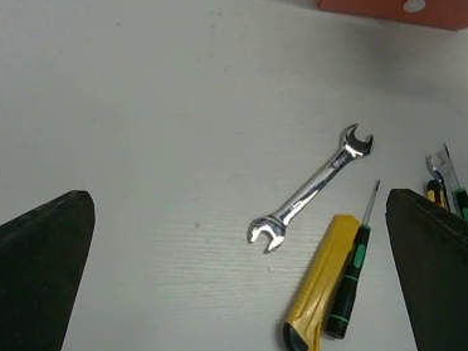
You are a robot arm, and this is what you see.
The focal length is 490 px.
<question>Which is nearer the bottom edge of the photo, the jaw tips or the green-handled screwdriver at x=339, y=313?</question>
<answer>the green-handled screwdriver at x=339, y=313</answer>
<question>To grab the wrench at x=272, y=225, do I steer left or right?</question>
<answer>right</answer>
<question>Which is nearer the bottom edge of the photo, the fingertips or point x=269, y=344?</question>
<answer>point x=269, y=344</answer>
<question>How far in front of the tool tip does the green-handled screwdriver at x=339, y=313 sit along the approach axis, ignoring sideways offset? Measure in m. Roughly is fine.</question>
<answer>0.06</answer>
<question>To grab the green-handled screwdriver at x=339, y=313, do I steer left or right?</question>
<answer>right</answer>
